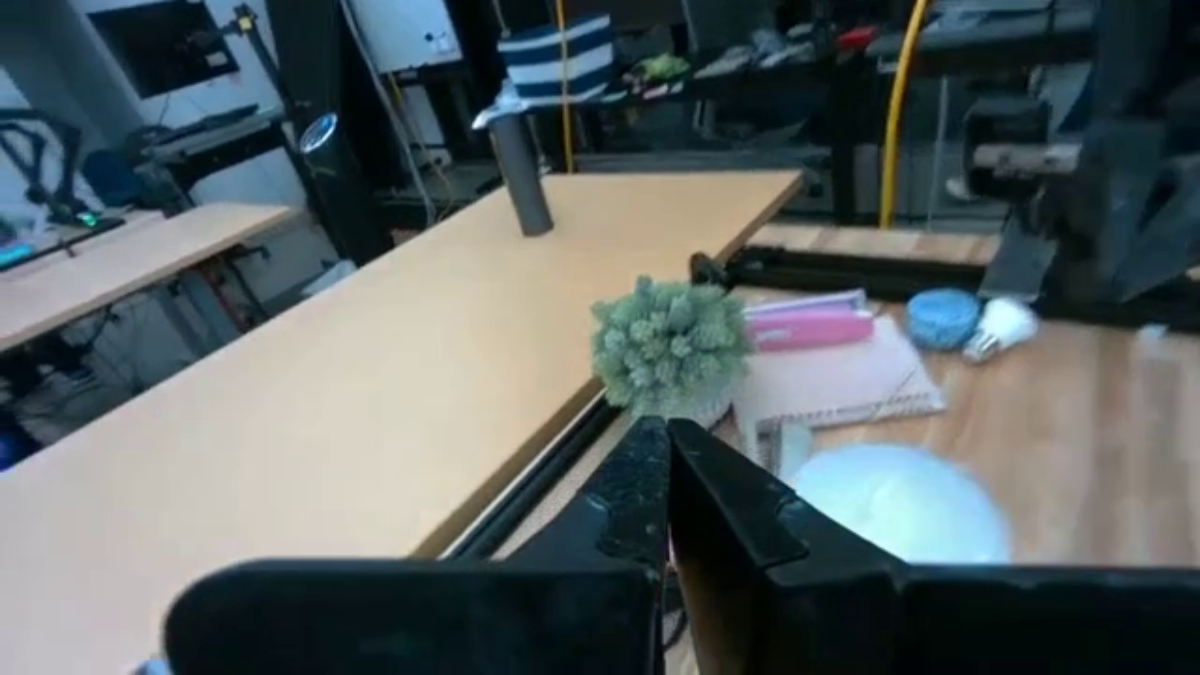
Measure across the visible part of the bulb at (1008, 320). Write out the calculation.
True size: about 5.8 cm
Edges: (969, 339), (1030, 310)
Size in pixels = sqrt((1030 - 969)^2 + (339 - 310)^2) = 68 px
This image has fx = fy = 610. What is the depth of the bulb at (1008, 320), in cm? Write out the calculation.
Depth = focal length * true size / size in pixels = 610 * 5.8 / 68 = 52.0 cm
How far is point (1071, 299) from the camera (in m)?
0.573
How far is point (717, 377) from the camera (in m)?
0.527
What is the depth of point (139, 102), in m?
2.870
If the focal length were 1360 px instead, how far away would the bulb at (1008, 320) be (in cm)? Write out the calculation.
Depth = focal length * true size / size in pixels = 1360 * 5.8 / 68 = 116.0 cm
